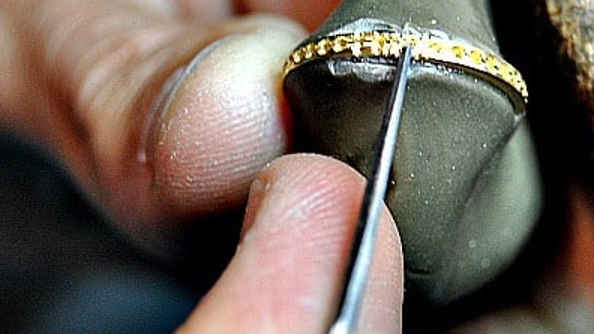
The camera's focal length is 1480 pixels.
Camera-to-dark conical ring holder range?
That's 126 millimetres.
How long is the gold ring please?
It's about 19 millimetres long.
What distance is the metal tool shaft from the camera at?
117 millimetres, roughly.
